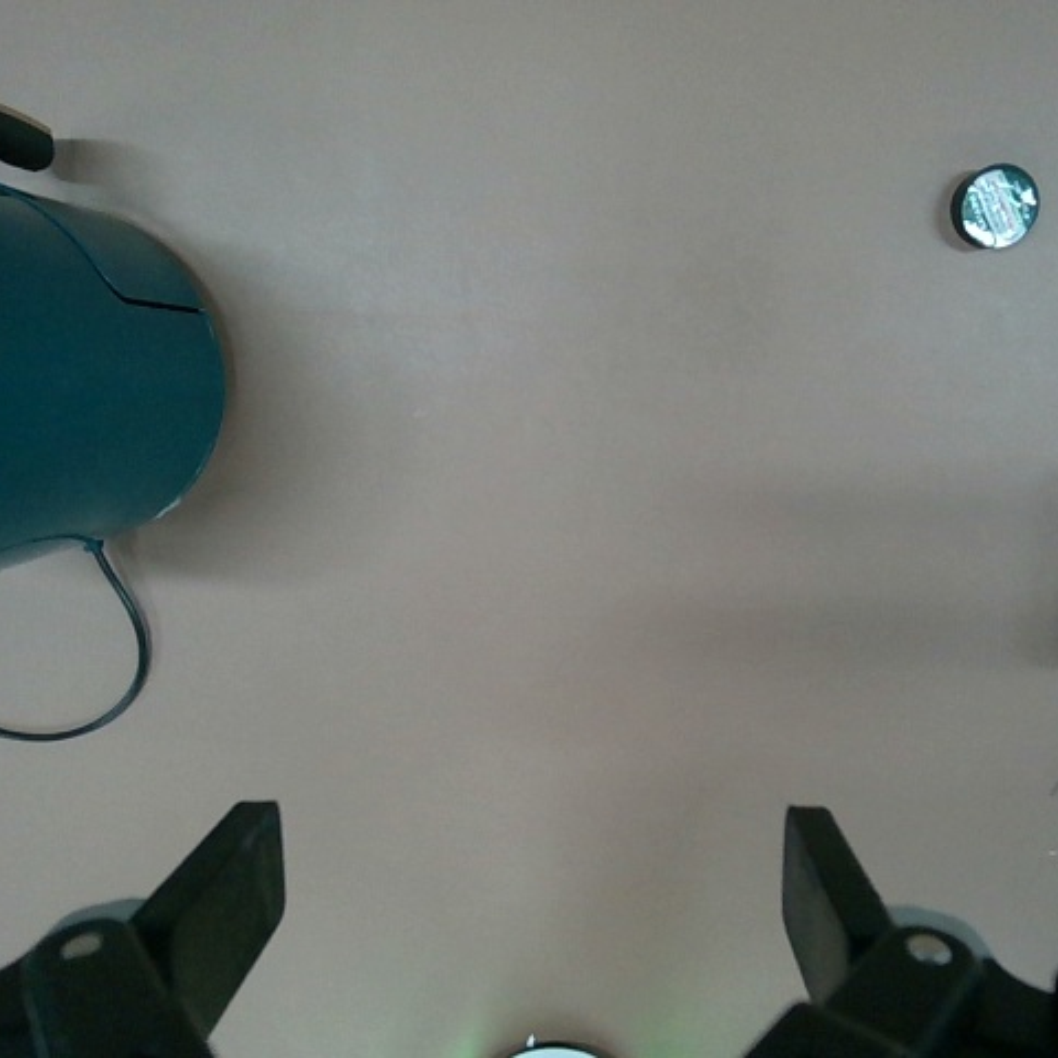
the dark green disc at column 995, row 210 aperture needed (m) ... 0.059
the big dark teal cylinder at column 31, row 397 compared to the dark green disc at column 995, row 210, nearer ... big dark teal cylinder
